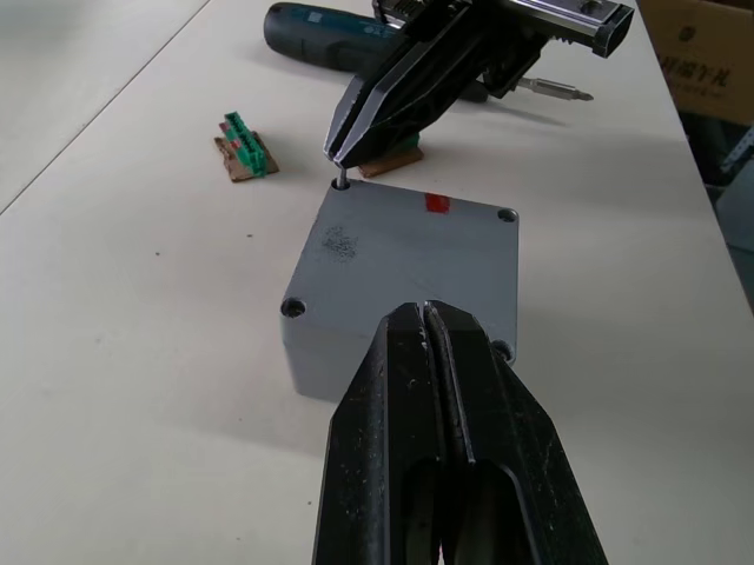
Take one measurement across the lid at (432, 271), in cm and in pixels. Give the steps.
Physical span ≈ 7.7 cm
Edges: (304, 249), (516, 286)
Apparent span = √((516 − 304)² + (286 − 249)²) = 215 px
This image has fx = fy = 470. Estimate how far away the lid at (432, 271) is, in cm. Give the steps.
Depth = focal length × physical span / apparent span = 470 × 7.7 / 215 = 16.8 cm
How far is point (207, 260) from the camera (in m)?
0.232
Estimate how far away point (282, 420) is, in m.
0.186
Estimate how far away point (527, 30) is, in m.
0.165
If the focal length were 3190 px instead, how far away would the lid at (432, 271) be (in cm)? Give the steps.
Depth = focal length × physical span / apparent span = 3190 × 7.7 / 215 = 114.2 cm
